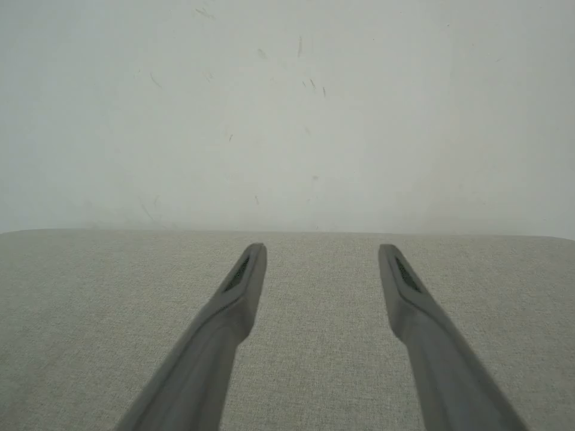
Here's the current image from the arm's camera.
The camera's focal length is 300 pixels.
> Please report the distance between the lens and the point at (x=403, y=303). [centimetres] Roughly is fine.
8 cm
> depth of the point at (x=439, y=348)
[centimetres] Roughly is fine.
6 cm
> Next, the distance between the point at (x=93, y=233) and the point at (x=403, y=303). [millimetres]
567 mm
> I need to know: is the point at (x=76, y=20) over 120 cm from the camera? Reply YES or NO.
NO
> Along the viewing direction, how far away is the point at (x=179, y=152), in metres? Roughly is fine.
0.59 m
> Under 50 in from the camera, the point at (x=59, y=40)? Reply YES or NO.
YES
